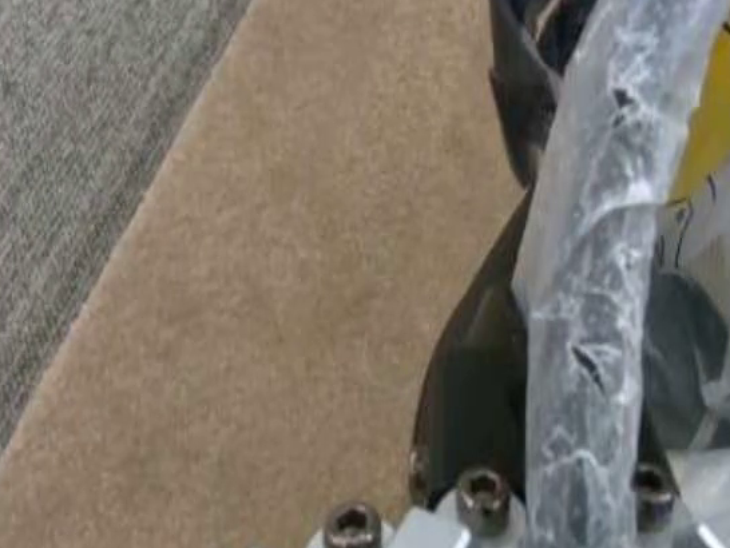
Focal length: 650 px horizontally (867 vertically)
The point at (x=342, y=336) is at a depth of 43.4cm.
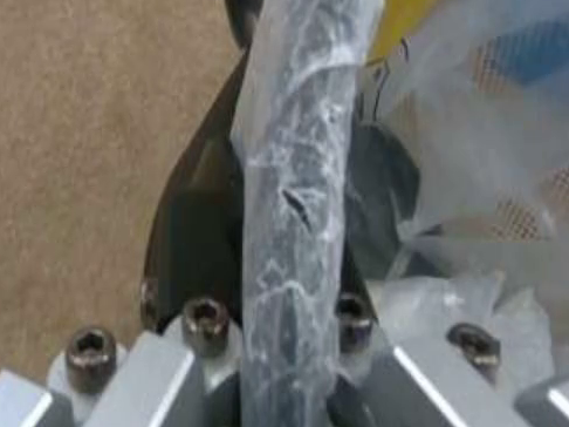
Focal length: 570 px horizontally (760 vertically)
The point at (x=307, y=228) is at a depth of 9.2cm.
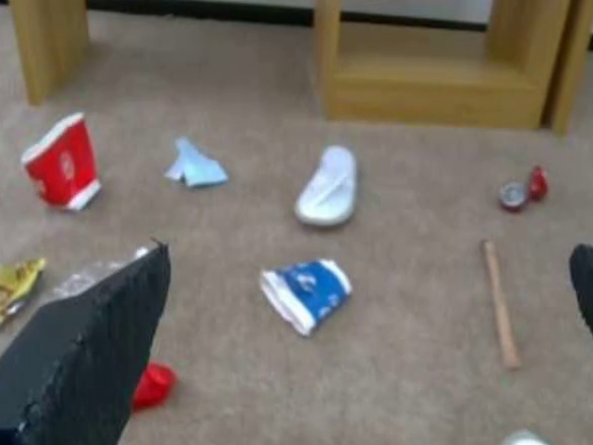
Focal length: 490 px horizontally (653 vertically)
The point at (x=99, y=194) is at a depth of 94.1cm.
